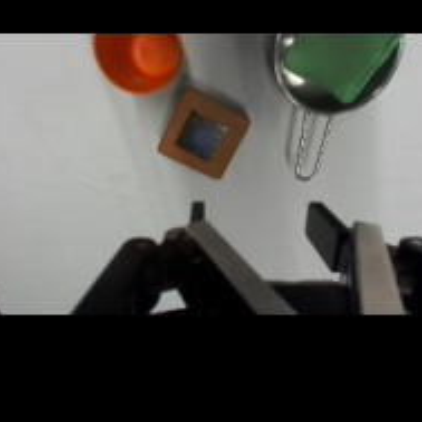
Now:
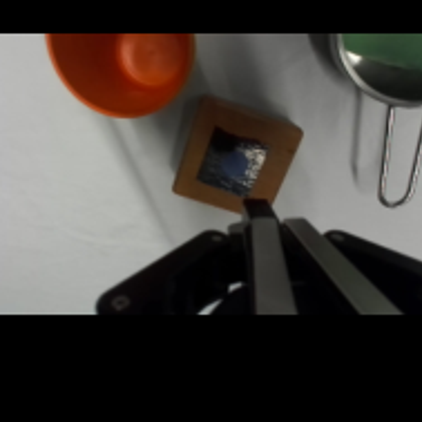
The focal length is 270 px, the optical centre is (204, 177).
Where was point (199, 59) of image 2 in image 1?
[188, 60]
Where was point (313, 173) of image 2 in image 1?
[258, 152]
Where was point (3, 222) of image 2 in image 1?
[25, 160]
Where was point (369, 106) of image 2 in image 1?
[300, 110]
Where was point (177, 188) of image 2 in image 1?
[161, 149]
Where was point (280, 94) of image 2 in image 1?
[241, 93]
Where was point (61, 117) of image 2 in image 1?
[82, 87]
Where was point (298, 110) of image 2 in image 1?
[252, 106]
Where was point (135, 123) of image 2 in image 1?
[137, 99]
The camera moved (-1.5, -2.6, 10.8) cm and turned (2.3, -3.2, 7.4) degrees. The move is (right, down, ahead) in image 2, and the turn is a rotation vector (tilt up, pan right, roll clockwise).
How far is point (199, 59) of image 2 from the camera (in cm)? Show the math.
In image 1: (188, 60)
Lens distortion: small
With the camera's turn undone = (188, 60) rotated by (-2.3, 3.2, -7.4) degrees = (189, 75)
Disparity in y = 75 - 59 = 16 px
Pixels from centre = 75 - 177 = -102 px
Depth = (focal length · move down - pixels from centre · move ahead) / disparity = (270 · (-2.6) - (-102) · 10.8) / 16 = (-702 - (-1101.6)) / 16 = 399.6 / 16 = 25.0 cm
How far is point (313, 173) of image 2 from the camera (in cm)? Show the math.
In image 1: (258, 152)
Lens distortion: small
With the camera's turn undone = (258, 152) rotated by (-2.3, 3.2, -7.4) degrees = (271, 155)
Disparity in x = 271 - 313 = -42 px
Pixels from centre = 271 - 204 = 67 px
Depth = (focal length · move right - pixels from centre · move ahead) / disparity = (270 · (-1.5) - 67 · 10.8) / (-42) = (-405 - 723.6) / (-42) = -1128.6 / (-42) = 26.9 cm
